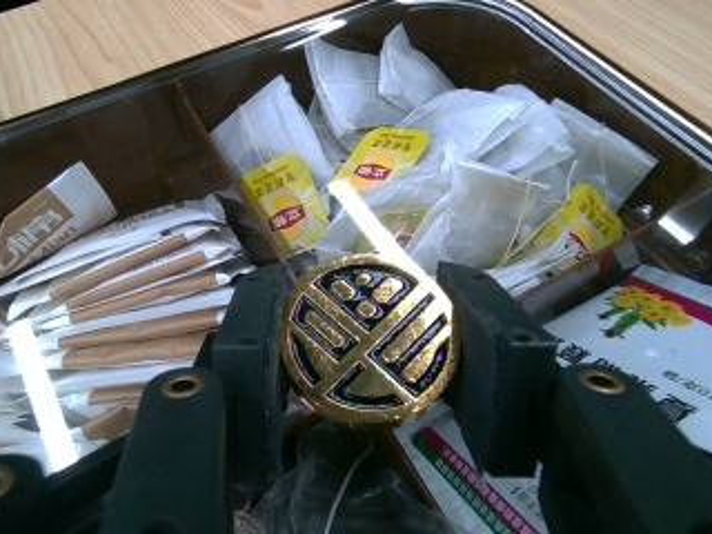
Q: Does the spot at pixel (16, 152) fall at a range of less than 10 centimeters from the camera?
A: No
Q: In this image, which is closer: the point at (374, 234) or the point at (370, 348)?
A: The point at (370, 348) is the nearer one.
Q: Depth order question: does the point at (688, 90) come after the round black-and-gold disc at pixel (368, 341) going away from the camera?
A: Yes
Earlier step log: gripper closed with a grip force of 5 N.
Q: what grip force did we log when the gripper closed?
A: 5 N
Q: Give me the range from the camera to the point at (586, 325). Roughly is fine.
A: 15 centimeters.
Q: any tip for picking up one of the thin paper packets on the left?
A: Pinch one packet lightly by its end and pull it out slowly so the paper doesn't tear.
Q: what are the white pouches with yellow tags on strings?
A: tea bags
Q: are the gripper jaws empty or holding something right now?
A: holding something
